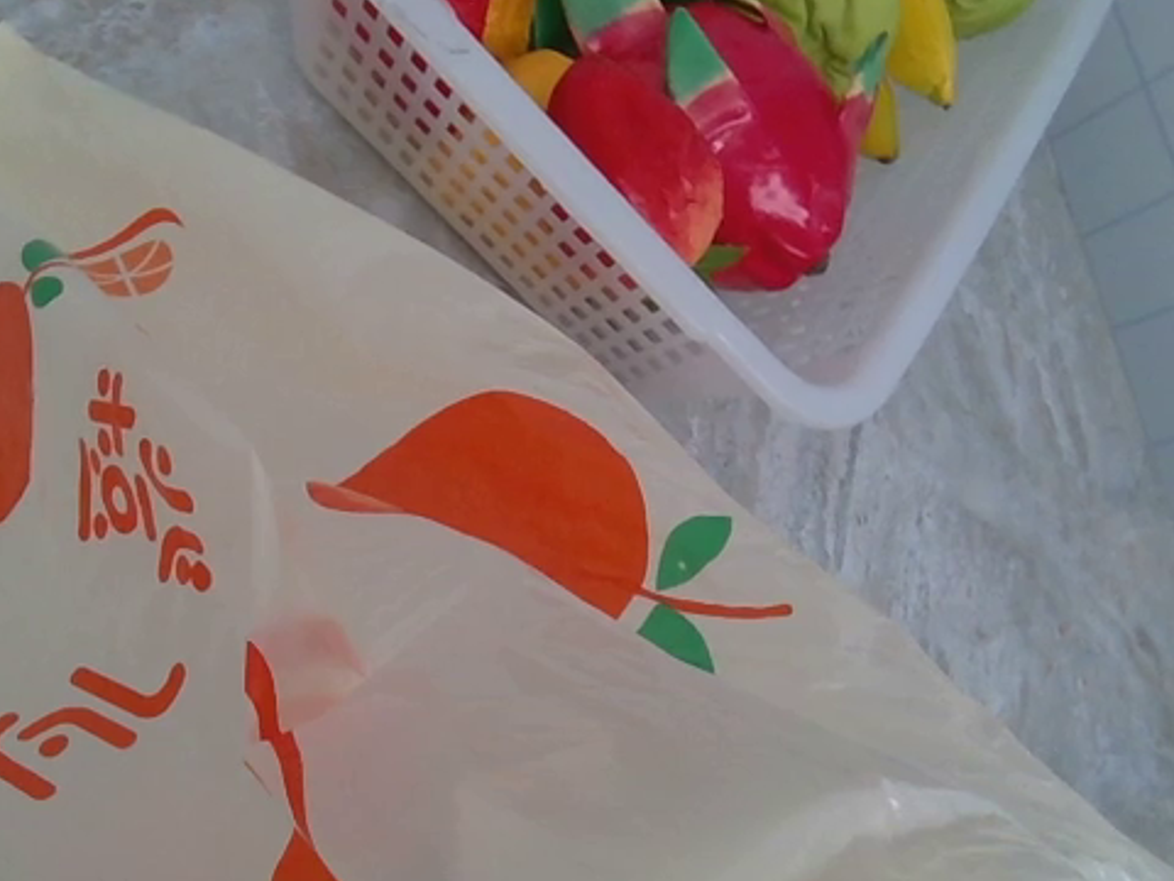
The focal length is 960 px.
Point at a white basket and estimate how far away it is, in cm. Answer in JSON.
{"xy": [823, 348], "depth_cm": 33.4}
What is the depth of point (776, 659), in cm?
13.5
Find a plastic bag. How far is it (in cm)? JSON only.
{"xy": [45, 495], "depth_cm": 23.3}
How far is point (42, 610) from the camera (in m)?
0.23
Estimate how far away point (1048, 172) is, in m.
0.57
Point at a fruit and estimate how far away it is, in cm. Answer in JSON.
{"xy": [622, 121], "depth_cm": 29.4}
